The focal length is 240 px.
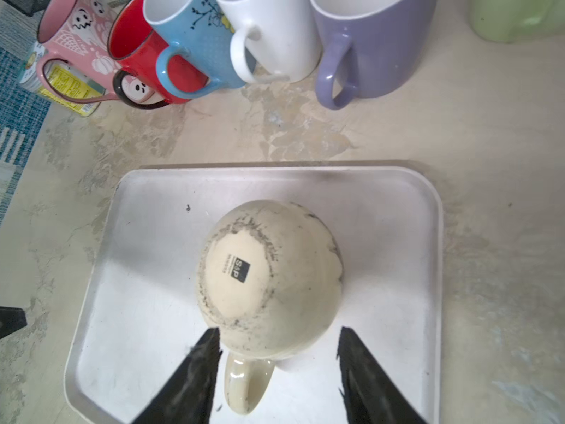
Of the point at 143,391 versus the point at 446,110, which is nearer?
the point at 446,110

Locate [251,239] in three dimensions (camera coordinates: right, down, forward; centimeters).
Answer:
(-1.8, 1.5, 13.6)

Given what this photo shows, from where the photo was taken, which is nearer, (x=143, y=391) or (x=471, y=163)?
(x=471, y=163)

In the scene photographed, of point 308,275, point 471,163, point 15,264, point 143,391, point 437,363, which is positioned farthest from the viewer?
point 15,264

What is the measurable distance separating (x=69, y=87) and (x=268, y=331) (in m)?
0.496

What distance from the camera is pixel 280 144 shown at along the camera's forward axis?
255mm

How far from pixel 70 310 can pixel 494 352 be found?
1.532 ft

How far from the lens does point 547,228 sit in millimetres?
160

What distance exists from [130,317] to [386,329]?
0.909ft

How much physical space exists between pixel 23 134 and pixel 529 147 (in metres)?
0.856

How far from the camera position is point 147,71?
0.269m

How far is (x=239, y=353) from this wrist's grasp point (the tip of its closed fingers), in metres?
0.053

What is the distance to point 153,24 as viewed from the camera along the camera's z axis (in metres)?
0.211

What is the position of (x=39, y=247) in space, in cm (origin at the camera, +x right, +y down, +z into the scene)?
(-41.0, 5.6, 39.6)

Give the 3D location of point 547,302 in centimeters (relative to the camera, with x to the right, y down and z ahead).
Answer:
(16.6, 5.3, 15.3)

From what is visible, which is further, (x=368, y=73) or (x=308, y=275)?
(x=368, y=73)

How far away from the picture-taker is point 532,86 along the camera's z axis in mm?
180

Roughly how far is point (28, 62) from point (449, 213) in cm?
60.4

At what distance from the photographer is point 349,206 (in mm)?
209

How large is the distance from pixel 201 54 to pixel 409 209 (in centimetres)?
23.6

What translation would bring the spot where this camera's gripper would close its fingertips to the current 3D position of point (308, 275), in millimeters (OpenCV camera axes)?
(17, -17, 36)

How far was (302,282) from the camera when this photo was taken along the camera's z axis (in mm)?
128

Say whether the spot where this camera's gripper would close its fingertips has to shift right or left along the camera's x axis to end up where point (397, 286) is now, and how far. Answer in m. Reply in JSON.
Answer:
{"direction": "right", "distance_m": 0.089}

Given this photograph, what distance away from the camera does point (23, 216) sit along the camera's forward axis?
440 millimetres

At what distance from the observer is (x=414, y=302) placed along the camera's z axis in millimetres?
176

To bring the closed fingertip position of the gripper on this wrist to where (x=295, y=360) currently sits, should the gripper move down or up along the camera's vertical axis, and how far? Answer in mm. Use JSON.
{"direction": "down", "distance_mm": 66}

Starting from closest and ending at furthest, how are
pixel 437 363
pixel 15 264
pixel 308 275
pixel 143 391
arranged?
pixel 308 275 < pixel 437 363 < pixel 143 391 < pixel 15 264
